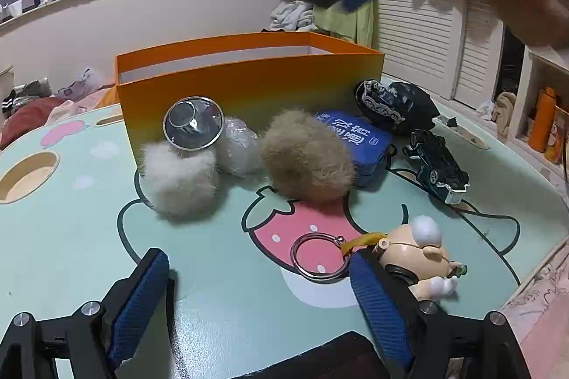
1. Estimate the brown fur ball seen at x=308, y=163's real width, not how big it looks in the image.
I'd say 0.056 metres.
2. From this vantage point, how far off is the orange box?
About 0.172 metres from the camera.
